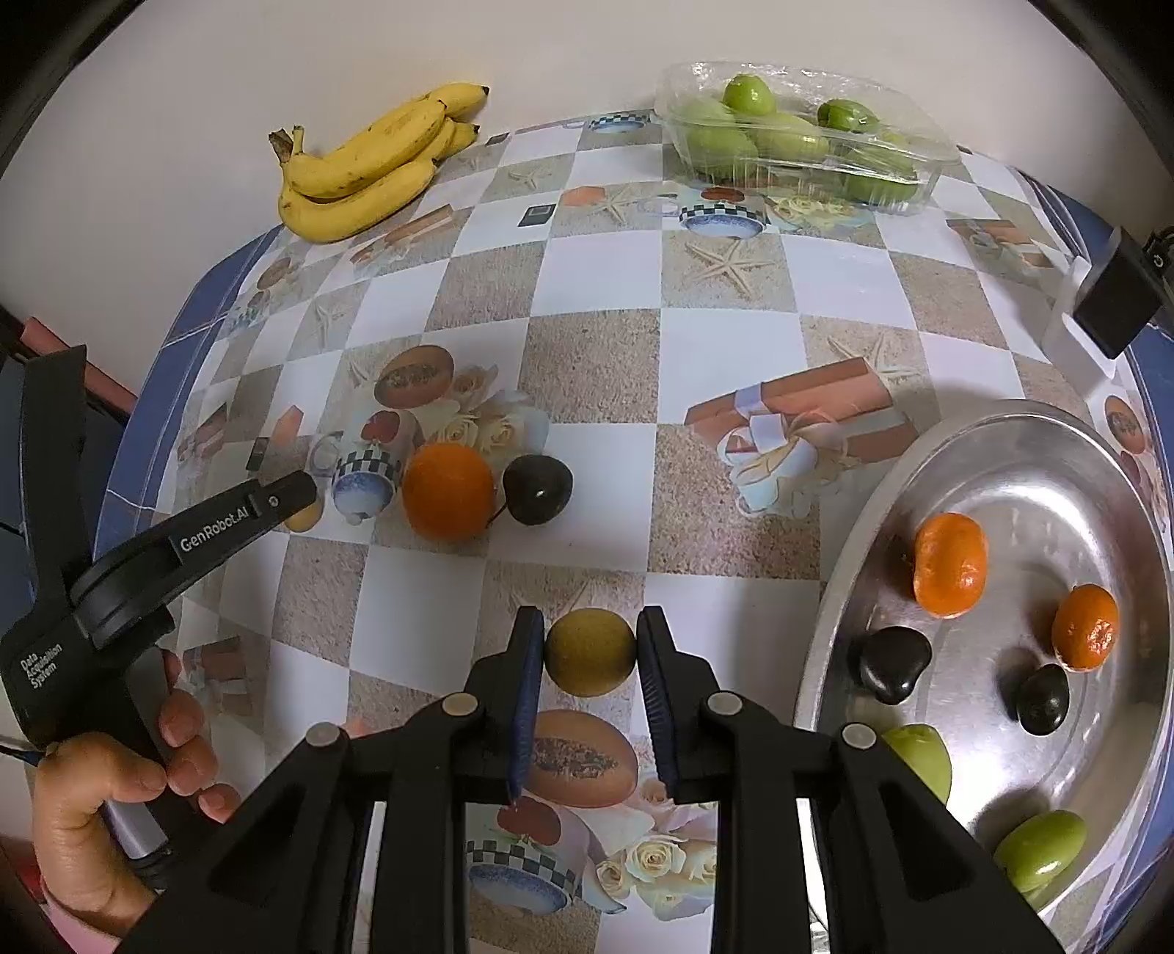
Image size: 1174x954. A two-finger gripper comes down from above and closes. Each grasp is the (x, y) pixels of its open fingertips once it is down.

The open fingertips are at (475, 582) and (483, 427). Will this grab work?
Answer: Yes

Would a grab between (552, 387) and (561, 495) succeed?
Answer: No

